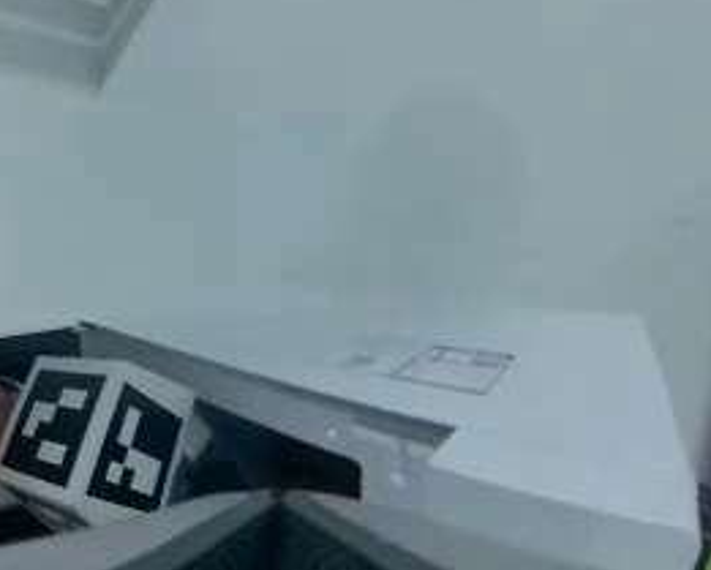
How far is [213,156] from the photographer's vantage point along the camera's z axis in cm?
99.5

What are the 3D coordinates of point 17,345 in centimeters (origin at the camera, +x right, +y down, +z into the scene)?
(-28.5, 5.2, 27.7)

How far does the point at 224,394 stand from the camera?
230 mm

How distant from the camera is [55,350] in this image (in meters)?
0.30

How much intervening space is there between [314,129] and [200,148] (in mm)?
347

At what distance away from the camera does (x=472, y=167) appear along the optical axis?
0.77 meters

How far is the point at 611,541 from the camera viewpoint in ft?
0.33

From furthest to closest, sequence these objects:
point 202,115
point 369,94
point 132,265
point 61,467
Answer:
point 132,265 > point 202,115 > point 369,94 > point 61,467

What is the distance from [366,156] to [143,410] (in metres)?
0.76

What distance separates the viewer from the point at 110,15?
3.661 ft

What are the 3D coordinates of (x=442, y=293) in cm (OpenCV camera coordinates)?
(17.2, 1.6, 81.6)

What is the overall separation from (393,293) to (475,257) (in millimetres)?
177

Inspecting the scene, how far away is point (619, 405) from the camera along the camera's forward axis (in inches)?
6.86

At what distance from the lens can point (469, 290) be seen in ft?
2.63

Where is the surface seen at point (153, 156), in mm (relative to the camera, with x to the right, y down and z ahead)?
(-583, -383, 1083)

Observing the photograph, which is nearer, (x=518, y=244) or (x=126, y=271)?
(x=518, y=244)

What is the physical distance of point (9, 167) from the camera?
92.4 centimetres

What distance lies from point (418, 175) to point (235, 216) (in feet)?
1.51

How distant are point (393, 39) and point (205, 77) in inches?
20.38

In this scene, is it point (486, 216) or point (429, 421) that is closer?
point (429, 421)

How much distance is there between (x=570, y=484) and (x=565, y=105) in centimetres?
76.8

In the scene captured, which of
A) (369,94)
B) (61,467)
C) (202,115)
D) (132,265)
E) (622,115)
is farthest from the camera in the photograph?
(132,265)

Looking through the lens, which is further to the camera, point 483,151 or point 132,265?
point 132,265
